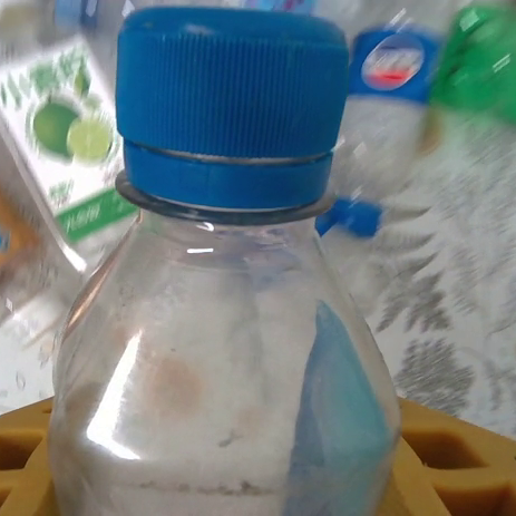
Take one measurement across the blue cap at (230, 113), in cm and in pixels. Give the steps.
Real size: about 2.4 cm
Edges: (226, 207), (235, 9)
Apparent size = sqrt((235 - 226)^2 + (207 - 9)^2) = 198 px
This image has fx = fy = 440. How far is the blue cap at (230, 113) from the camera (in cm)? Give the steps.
Depth = focal length * real size / apparent size = 440 * 2.4 / 198 = 5.3 cm
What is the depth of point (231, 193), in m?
0.06
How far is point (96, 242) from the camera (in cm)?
22.2
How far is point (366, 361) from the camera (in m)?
0.06
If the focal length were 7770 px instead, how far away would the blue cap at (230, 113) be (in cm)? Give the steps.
Depth = focal length * real size / apparent size = 7770 * 2.4 / 198 = 94.2 cm
